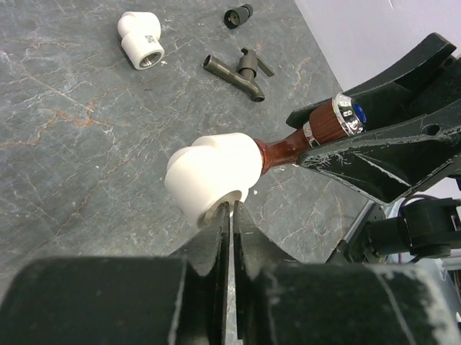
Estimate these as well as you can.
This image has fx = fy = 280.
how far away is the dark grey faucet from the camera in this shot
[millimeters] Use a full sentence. The estimated depth of the dark grey faucet from the camera is 416 millimetres.
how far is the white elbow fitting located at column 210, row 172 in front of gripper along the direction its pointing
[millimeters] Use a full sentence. The approach-axis offset between the TCP and the white elbow fitting located at column 210, row 172 is 8 millimetres.
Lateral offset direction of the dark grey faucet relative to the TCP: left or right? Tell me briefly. The dark grey faucet lies to the gripper's right.
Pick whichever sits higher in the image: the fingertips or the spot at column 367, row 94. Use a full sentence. The spot at column 367, row 94 is higher in the image.
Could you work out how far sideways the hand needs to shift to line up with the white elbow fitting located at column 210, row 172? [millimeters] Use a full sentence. The sideways correction needed to align the end effector with the white elbow fitting located at column 210, row 172 is 10 millimetres to the left.
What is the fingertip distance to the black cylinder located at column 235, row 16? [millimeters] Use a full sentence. The separation between the fingertips and the black cylinder located at column 235, row 16 measures 415 millimetres.
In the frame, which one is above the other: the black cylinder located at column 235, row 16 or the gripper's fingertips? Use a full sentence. The black cylinder located at column 235, row 16 appears above the gripper's fingertips in the frame.
